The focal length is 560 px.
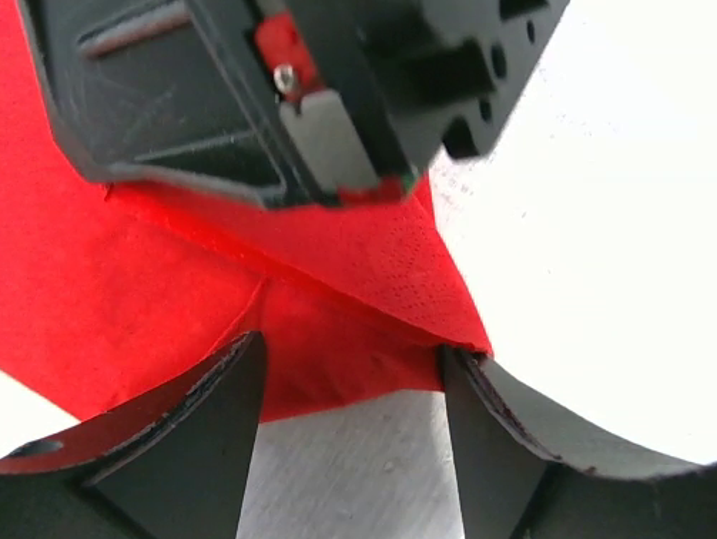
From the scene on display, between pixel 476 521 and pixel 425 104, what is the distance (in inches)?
3.35

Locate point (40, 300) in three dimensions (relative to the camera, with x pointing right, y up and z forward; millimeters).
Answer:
(-85, -8, 151)

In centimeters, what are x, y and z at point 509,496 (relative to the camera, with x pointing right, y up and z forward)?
(2.1, -3.2, 7.8)

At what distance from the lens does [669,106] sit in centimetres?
19.1

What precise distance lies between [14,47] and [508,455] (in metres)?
0.170

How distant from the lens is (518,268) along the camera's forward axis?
0.173 metres

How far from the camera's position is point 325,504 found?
154 millimetres

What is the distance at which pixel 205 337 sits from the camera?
15.4 centimetres

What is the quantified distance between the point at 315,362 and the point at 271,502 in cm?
4.0

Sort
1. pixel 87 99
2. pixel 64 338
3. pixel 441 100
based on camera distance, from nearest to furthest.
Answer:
pixel 441 100
pixel 87 99
pixel 64 338

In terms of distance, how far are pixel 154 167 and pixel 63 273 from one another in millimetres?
73

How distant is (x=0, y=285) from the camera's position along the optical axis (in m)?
0.151

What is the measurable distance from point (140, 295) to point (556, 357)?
12.3 centimetres

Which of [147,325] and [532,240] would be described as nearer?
[147,325]

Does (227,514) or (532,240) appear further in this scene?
(532,240)

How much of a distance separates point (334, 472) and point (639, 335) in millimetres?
105

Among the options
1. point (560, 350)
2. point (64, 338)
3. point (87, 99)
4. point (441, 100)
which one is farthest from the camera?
point (560, 350)

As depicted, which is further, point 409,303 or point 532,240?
point 532,240

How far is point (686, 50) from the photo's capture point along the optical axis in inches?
7.74

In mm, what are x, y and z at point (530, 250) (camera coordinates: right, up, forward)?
(54, 6, 175)

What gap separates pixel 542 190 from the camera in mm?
179

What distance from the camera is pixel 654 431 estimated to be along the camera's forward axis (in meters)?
0.171

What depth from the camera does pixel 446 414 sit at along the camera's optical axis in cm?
15.8
